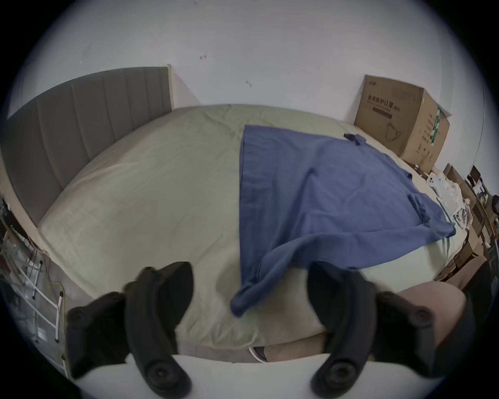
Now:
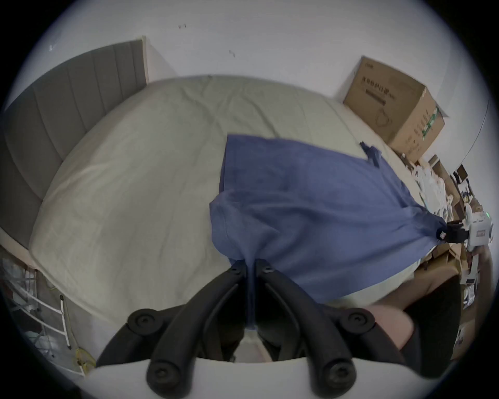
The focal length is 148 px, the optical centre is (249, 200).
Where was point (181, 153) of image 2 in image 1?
[205, 156]
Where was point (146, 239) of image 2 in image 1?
[162, 218]
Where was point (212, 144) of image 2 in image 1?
[233, 151]
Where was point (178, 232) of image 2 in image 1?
[196, 213]
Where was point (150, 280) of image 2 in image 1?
[156, 256]
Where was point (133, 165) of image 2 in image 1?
[160, 164]
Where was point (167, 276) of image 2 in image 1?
[177, 252]
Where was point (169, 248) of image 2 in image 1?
[184, 226]
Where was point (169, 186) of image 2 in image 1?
[193, 178]
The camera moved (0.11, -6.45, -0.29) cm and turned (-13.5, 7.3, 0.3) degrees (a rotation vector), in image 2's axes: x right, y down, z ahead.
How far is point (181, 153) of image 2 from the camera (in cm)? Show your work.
Same point in image 1: (205, 156)
Lens distortion: too large to triangulate
Depth by eye ~ 24.4 cm
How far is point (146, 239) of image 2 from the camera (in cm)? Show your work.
Same point in image 1: (162, 218)
Lens distortion: too large to triangulate
Depth by eye ~ 15.6 cm
